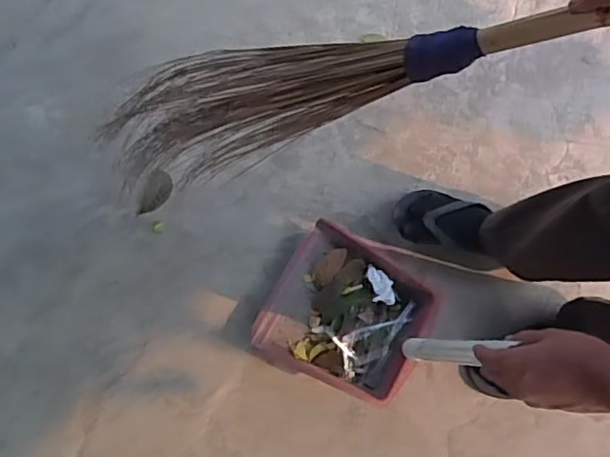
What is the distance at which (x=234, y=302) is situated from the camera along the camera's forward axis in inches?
42.18

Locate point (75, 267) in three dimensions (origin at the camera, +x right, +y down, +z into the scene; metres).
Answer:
(-0.427, 0.072, 1.081)

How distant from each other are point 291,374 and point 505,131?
0.64m

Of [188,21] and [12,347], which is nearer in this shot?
[12,347]

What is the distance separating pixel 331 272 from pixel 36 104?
0.67 metres

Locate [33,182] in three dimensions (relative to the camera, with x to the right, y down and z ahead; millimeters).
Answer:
(-520, -88, 1109)

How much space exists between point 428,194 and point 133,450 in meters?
0.72

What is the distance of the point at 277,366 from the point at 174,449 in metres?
0.24

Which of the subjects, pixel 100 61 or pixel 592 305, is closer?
pixel 592 305

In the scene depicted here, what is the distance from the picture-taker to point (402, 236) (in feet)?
3.64

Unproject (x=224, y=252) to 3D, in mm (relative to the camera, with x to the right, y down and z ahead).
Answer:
(-153, 46, 1102)

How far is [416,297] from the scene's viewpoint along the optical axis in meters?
1.04

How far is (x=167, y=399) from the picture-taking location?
3.457 feet

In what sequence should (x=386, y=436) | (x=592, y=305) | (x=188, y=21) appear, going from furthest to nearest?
(x=188, y=21), (x=386, y=436), (x=592, y=305)

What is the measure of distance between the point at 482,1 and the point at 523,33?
734mm

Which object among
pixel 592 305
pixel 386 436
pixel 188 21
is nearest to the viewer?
pixel 592 305

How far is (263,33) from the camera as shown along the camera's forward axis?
119.0cm

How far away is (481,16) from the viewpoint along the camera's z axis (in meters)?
1.21

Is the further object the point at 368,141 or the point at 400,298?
the point at 368,141

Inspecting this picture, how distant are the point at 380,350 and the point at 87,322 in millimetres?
536

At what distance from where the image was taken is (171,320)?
1.08 m

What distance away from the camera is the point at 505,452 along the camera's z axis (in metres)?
1.06

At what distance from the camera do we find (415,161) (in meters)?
1.15
